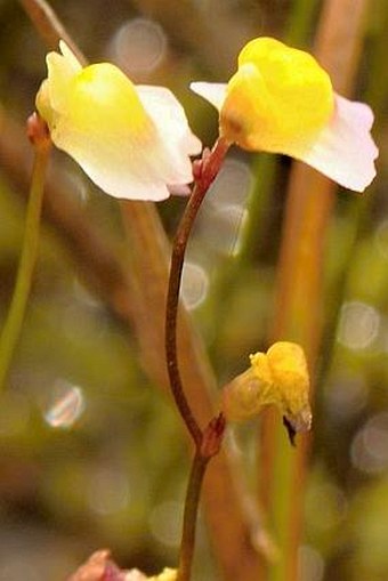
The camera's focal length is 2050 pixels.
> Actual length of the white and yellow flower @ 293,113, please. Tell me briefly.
My estimate is 0.4 in.
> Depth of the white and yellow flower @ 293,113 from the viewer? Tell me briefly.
Roughly 4.3 in from the viewpoint.
